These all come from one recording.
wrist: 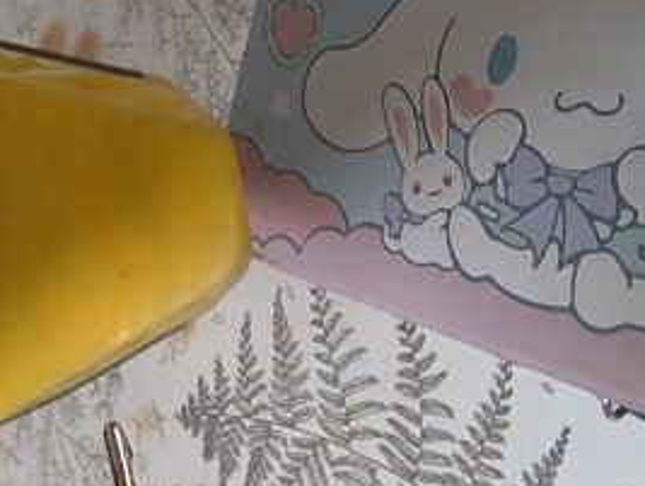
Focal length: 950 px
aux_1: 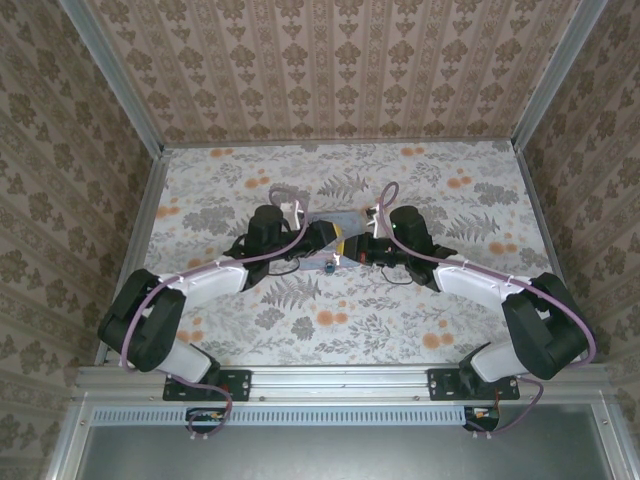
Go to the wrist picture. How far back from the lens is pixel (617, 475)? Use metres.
0.220 metres
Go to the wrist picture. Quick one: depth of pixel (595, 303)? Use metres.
0.143 metres
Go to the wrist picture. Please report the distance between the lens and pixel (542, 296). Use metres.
0.149 metres
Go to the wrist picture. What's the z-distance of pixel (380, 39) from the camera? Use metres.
0.181 metres
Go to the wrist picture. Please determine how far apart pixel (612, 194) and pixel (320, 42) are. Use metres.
0.074 metres
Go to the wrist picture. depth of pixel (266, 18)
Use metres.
0.208 metres
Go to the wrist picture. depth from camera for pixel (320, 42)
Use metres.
0.194 metres
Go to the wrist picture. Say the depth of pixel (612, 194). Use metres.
0.143 metres
